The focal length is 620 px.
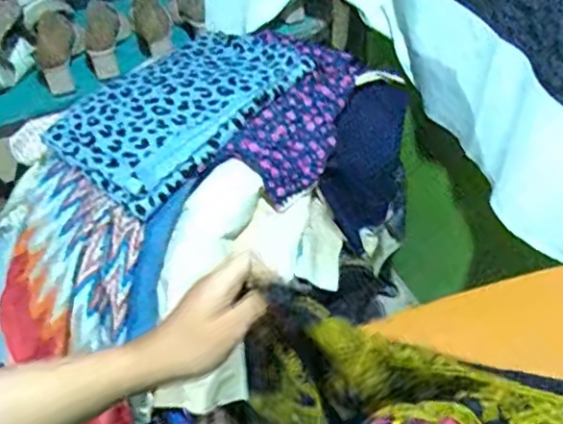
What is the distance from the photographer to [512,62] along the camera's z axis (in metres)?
0.870

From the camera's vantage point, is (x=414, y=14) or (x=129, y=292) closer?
(x=129, y=292)

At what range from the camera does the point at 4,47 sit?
3.729 ft

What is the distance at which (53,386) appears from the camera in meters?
0.409

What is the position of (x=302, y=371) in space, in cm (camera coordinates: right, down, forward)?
(1.8, 13.7, 53.4)

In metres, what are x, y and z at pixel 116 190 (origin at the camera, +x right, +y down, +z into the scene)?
(-0.231, -0.030, 0.860)

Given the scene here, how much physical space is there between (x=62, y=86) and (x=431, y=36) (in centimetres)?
69.1

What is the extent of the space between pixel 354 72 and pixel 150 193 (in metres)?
0.396

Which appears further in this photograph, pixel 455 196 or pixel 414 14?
pixel 455 196

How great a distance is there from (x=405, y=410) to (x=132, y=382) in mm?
275

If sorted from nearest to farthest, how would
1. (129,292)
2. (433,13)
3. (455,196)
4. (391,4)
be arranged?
(129,292), (433,13), (391,4), (455,196)

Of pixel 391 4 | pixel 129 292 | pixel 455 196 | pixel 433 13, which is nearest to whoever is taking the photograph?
pixel 129 292

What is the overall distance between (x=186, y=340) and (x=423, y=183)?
0.937 m

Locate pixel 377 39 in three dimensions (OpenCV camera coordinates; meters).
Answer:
(0.194, -0.350, 1.249)

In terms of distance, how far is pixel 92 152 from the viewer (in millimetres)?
916

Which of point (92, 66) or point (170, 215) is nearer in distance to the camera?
point (170, 215)

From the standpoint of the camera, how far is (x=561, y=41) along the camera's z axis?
0.728 meters

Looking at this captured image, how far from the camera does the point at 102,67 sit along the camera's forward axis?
125.4cm

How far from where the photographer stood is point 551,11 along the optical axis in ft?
2.442

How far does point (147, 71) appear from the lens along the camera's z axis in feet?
3.320

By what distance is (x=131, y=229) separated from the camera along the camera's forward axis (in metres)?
0.847

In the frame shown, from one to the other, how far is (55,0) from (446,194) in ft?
2.894

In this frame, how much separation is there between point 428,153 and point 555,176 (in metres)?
0.405
